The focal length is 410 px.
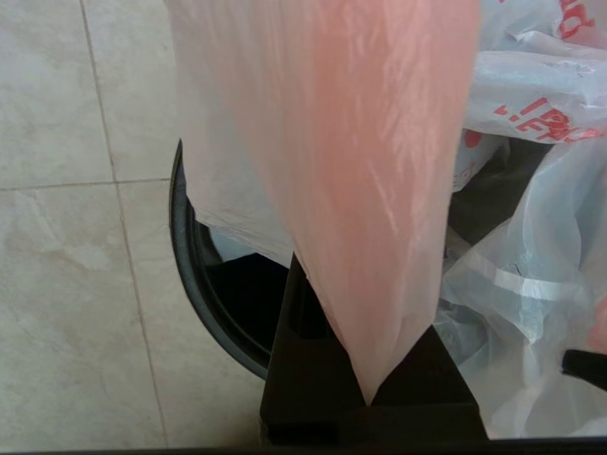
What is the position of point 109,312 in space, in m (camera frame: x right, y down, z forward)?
(-0.241, 0.106, 0.504)

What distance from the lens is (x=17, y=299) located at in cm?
47.9

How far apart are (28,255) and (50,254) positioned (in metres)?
0.024

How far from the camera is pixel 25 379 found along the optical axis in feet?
1.692

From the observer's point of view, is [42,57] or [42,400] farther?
[42,400]

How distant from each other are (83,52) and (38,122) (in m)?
0.086

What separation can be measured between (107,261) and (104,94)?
18.9cm

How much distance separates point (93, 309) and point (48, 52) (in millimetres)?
291

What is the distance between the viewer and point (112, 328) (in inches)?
20.17

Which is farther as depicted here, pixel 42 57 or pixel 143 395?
pixel 143 395

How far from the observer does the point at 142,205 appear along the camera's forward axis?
46.5cm

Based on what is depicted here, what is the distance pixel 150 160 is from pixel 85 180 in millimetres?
74

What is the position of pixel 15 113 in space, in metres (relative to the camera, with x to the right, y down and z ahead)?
(-0.292, -0.116, 0.412)

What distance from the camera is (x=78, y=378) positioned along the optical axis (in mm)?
527

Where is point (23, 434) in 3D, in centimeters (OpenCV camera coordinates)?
(-37.6, 27.9, 53.9)

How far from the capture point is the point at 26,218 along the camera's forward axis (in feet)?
1.470

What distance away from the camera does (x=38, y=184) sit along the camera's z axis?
0.439 meters

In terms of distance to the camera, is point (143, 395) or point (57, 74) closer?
point (57, 74)

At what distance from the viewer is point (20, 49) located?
0.392 meters

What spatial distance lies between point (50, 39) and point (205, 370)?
1.400 ft

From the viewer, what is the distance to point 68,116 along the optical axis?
421 millimetres
